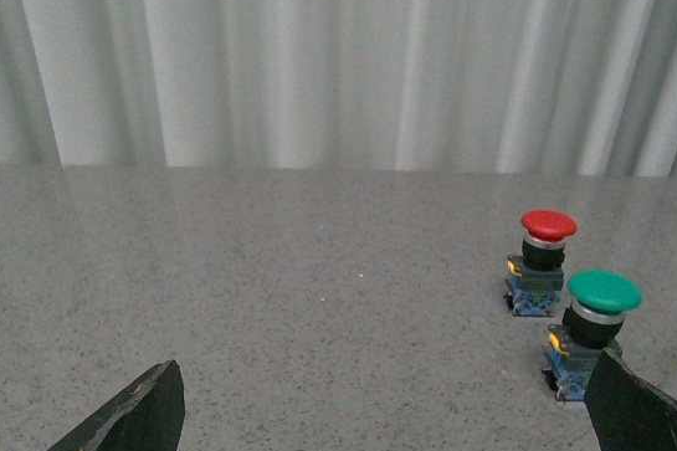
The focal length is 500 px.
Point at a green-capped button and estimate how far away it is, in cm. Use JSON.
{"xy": [608, 292], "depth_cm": 27.5}
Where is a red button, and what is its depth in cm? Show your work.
Pixel: (547, 224)
Opposite edges: (524, 226), (575, 226)
Apparent span = 575 - 524 = 51 px
Physical span ≈ 3.5 cm
Depth = focal length × physical span / apparent span = 500 × 3.5 / 51 = 34.3 cm
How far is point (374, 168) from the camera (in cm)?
68.7
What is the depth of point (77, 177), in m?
0.650
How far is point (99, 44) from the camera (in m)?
0.630
